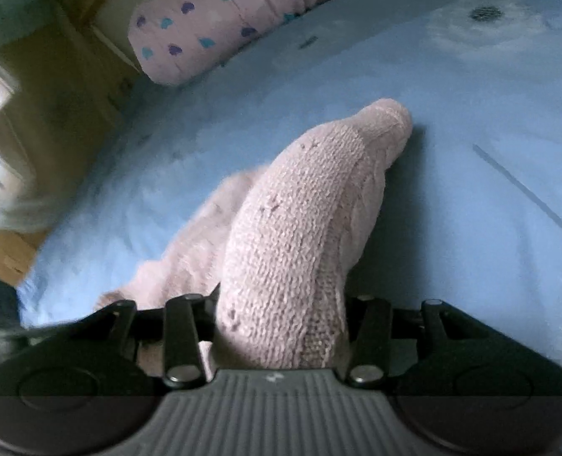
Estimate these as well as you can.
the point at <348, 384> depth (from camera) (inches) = 2
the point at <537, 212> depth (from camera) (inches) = 6
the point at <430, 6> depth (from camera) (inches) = 15
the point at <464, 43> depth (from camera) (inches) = 11
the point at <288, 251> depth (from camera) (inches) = 4
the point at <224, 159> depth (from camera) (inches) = 18
